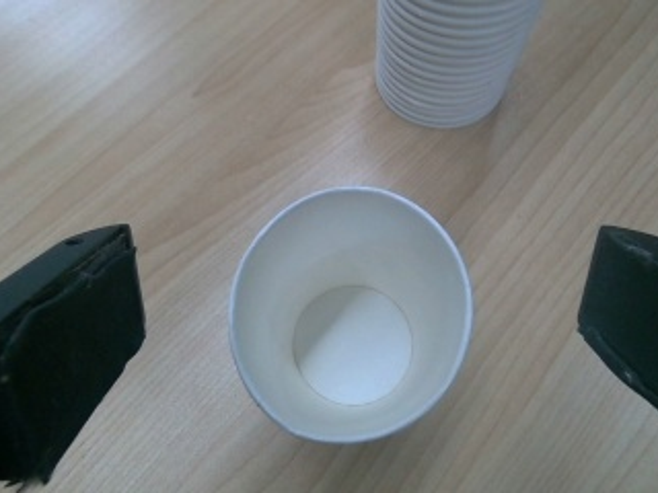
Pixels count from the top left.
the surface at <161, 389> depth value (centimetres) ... 20.2
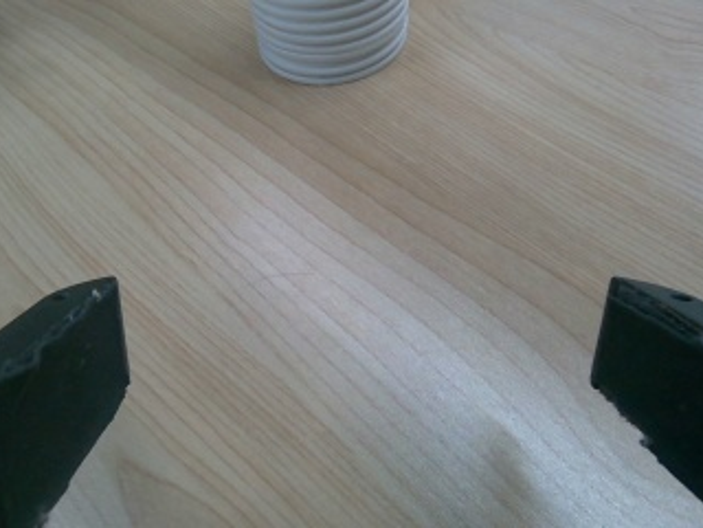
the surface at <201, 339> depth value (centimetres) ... 15.5
